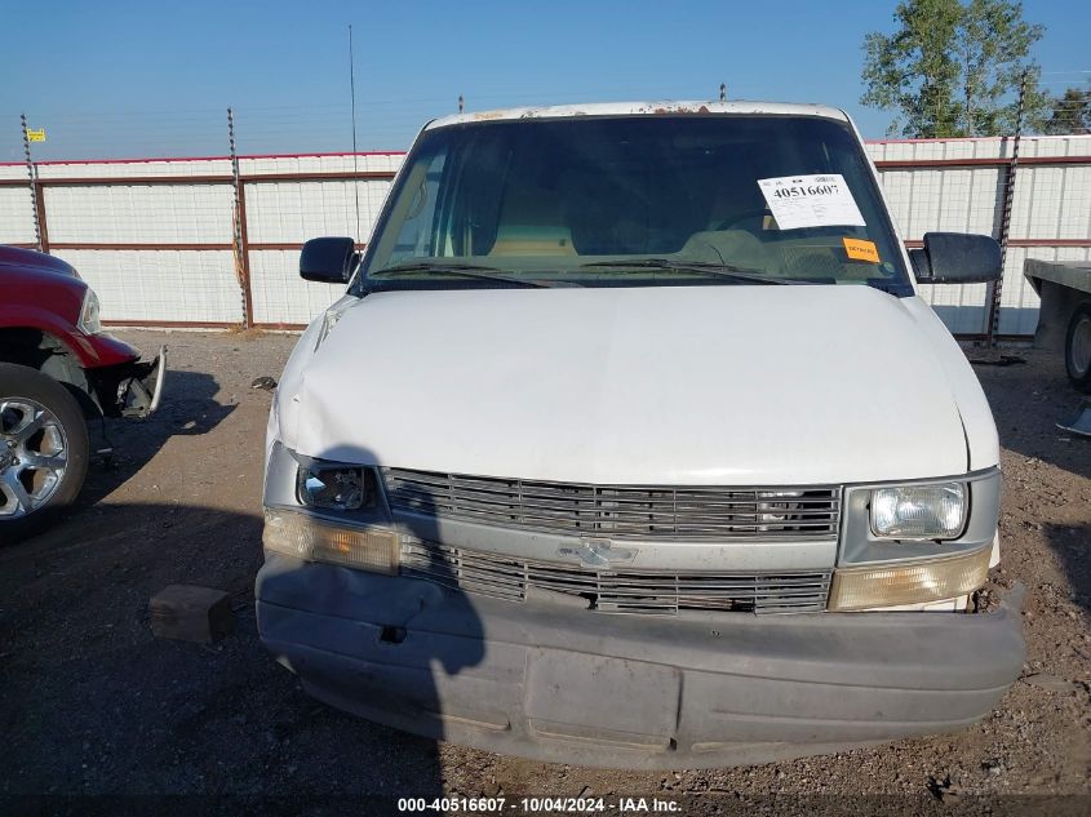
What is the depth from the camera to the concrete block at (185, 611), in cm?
354.3
